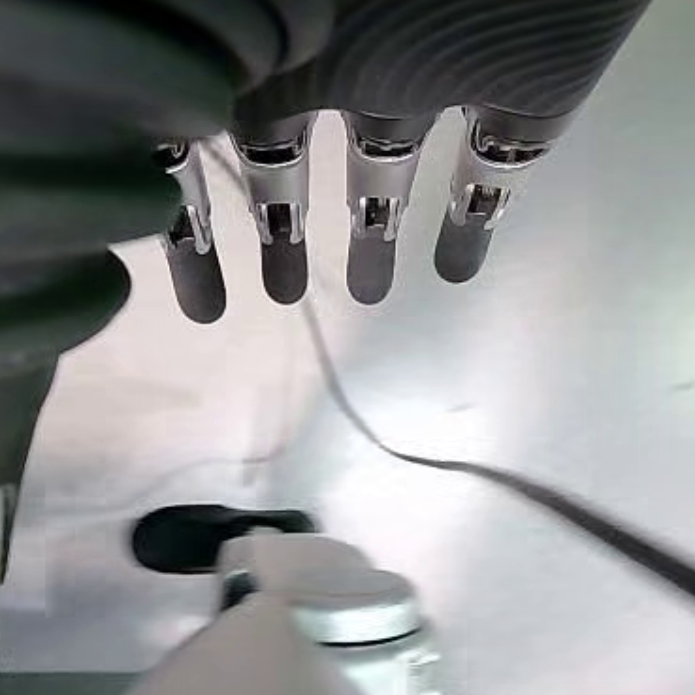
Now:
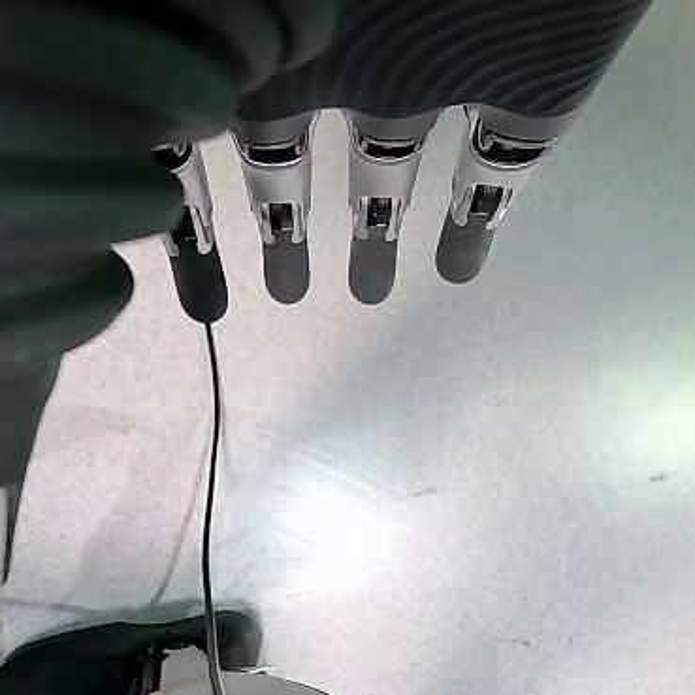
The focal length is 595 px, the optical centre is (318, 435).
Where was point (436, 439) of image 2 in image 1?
[471, 362]
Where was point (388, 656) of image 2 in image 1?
[429, 545]
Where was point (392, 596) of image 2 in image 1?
[432, 496]
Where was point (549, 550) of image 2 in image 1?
[575, 458]
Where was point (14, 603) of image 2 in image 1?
[129, 499]
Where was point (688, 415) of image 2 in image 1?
out of view
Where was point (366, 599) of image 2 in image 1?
[409, 499]
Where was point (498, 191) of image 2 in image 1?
on the gripper
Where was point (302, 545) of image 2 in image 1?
[354, 454]
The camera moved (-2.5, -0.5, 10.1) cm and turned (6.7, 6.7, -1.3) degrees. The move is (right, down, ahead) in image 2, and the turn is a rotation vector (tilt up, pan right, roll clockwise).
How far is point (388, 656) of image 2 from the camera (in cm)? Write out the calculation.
Same point in image 1: (429, 545)
Lens distortion: small
Without the rotation = (429, 545) rotated by (-6.7, -6.7, 1.3) degrees = (357, 619)
Parallax in y = 619 - 656 = -37 px
Pixels from centre = 619 - 435 = 184 px
Depth = (focal length * move down - pixels from centre * move ahead) / parallax = (595 * (-0.5) - 184 * 10.1) / (-37) = (-297.5 - 1858.4) / (-37) = -2155.9 / (-37) = 58.3 cm
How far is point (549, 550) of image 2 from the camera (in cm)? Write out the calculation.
Same point in image 1: (575, 458)
Lens distortion: small
Without the rotation = (575, 458) rotated by (-6.7, -6.7, 1.3) degrees = (497, 531)
Parallax in x = 497 - 549 = -52 px
Pixels from centre = 497 - 318 = 179 px
Depth = (focal length * move right - pixels from centre * move ahead) / parallax = (595 * (-2.5) - 179 * 10.1) / (-52) = (-1487.5 - 1807.9) / (-52) = -3295.4 / (-52) = 63.4 cm
